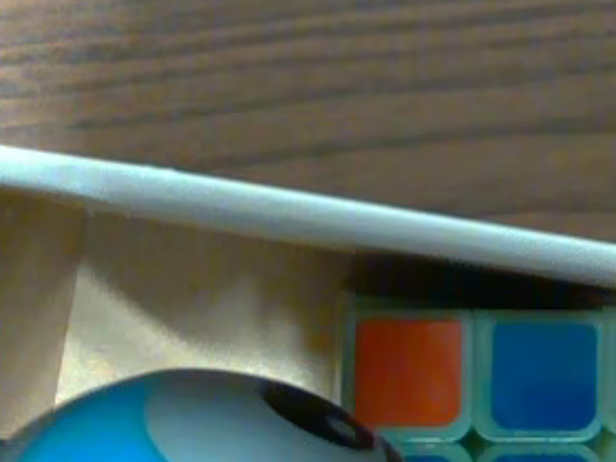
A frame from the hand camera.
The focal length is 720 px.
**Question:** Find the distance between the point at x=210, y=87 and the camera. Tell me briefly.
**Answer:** That's 0.160 metres.

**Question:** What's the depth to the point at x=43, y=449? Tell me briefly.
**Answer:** Looks like 0.071 metres.

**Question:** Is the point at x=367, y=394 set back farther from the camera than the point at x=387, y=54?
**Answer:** No

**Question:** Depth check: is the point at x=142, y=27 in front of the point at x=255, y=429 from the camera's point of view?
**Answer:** No

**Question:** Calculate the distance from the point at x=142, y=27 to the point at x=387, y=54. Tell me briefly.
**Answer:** Around 0.054 metres.

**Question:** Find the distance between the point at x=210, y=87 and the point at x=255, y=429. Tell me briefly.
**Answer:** Roughly 0.102 metres.

